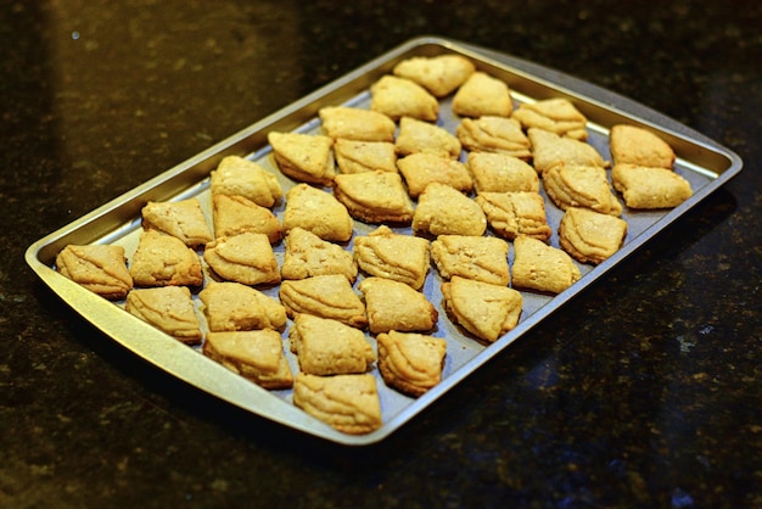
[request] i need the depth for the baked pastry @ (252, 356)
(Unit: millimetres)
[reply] 833 millimetres
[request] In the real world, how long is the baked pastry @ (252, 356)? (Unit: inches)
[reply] 2.2 inches
